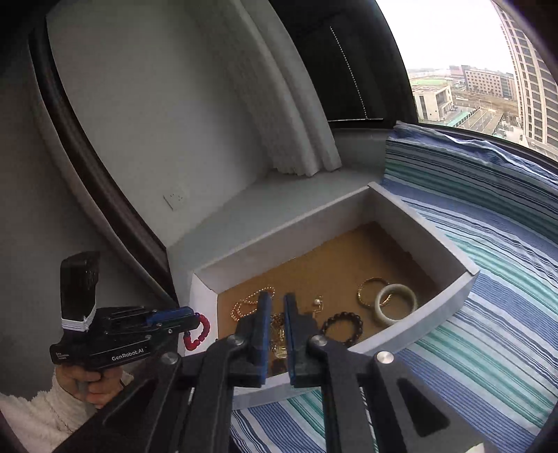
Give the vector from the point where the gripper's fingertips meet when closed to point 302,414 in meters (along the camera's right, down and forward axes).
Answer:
(0.041, 0.234, 0.123)

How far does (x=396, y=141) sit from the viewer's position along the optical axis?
0.525m

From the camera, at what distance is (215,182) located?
0.940 meters

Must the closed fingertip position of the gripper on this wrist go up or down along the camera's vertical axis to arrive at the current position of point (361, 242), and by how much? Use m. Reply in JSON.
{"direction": "up", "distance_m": 0.035}

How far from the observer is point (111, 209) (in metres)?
0.626

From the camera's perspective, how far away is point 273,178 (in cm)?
96.6

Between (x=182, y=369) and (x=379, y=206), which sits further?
(x=379, y=206)

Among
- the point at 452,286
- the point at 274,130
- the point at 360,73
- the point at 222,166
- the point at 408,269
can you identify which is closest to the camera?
the point at 452,286

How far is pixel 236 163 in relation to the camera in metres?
0.953

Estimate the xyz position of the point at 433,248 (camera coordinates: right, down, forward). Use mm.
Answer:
(260, 11, 284)

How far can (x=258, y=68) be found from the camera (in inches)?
22.67

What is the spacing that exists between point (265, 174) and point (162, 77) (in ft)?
2.325

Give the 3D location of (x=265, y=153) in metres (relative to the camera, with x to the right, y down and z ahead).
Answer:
(-0.049, -0.435, 1.004)

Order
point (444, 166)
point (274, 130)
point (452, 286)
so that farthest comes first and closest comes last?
point (274, 130)
point (444, 166)
point (452, 286)

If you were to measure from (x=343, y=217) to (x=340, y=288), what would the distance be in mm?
168

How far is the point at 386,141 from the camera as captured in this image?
1.820 ft

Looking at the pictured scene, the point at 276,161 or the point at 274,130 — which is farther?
the point at 276,161

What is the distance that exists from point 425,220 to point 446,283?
11.4cm

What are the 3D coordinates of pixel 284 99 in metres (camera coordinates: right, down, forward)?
(0.029, -0.497, 0.631)

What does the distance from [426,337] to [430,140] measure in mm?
527

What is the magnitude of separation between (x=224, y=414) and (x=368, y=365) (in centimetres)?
5.6

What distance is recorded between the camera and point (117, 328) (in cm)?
18.3

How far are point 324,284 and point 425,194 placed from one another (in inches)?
15.14

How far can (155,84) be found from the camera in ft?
2.030

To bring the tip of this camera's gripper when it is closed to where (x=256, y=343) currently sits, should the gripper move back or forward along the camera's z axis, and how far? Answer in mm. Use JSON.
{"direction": "back", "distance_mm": 51}

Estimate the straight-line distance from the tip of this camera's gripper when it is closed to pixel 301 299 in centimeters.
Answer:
31.0

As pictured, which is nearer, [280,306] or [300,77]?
[280,306]
